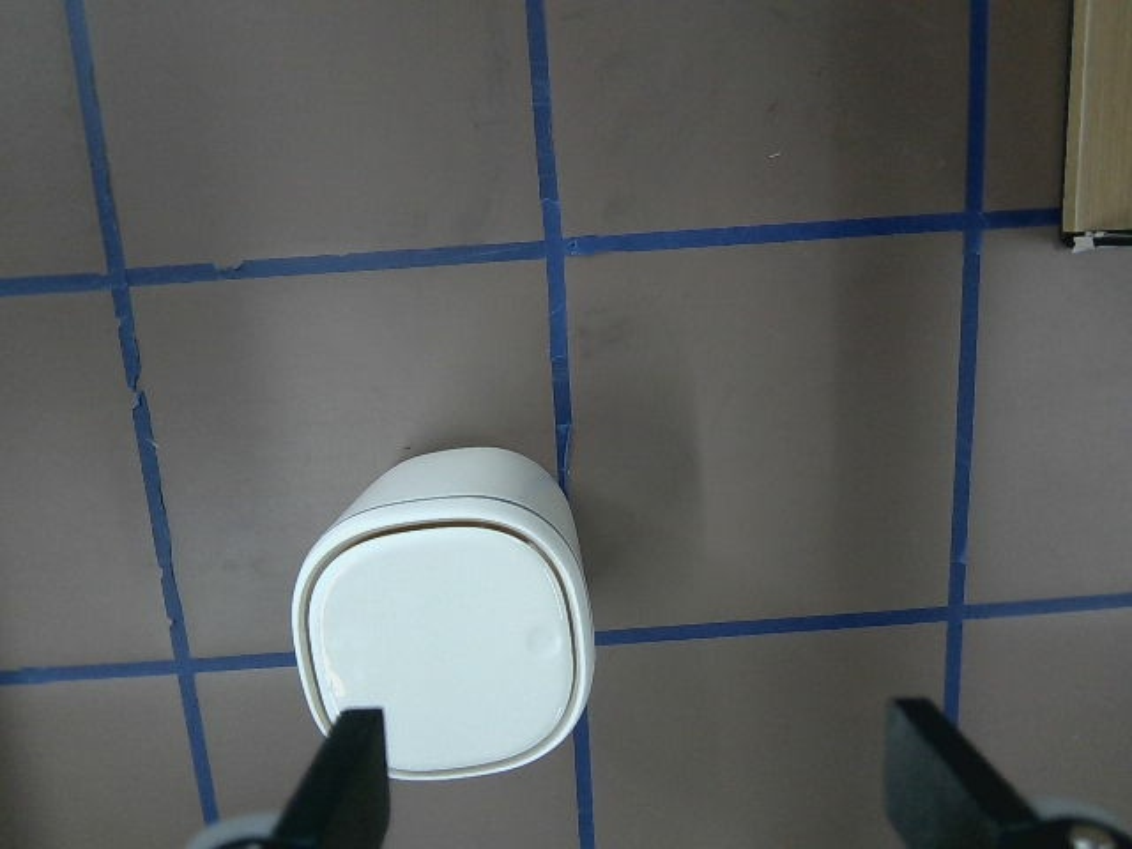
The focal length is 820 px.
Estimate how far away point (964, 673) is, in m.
0.515
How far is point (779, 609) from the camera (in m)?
0.502
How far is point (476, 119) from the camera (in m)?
0.435
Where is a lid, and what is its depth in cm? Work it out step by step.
Position in the image: (437, 623)
Opposite edges: (311, 658), (572, 638)
Apparent size = √((572 - 311)² + (658 - 638)²) = 262 px
True size ≈ 11.3 cm
Distance from the camera = focal length · true size / apparent size = 820 · 11.3 / 262 = 35.4 cm
